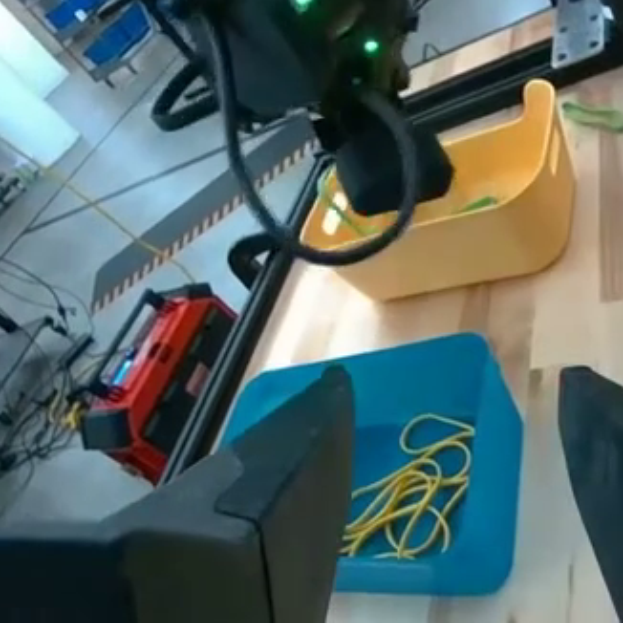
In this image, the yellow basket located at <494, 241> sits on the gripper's right.
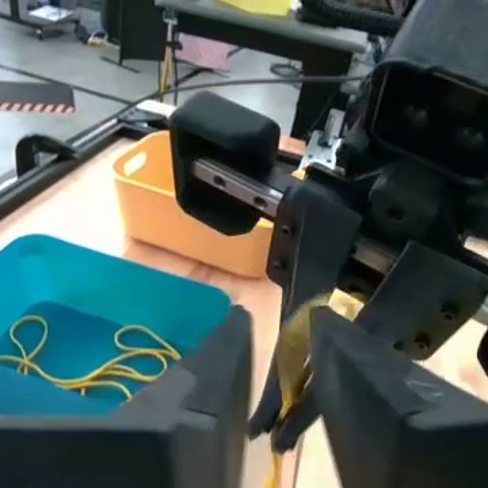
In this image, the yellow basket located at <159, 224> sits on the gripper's left.
